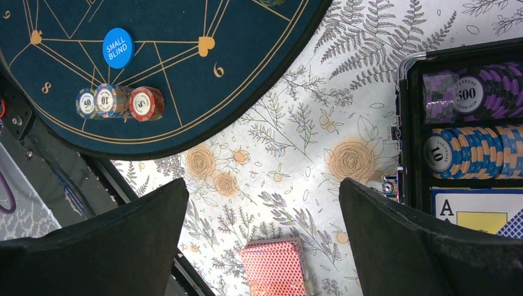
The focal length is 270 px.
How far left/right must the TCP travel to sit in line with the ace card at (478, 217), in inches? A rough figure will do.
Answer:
The off-center distance of the ace card at (478, 217) from the gripper centerline is 6 inches right.
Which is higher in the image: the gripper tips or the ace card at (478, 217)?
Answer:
In the image, the gripper tips appear higher than the ace card at (478, 217).
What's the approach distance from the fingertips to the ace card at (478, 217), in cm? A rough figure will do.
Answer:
The forward distance from the fingertips along the gripper's pointing direction to the ace card at (478, 217) is 1 centimeter.
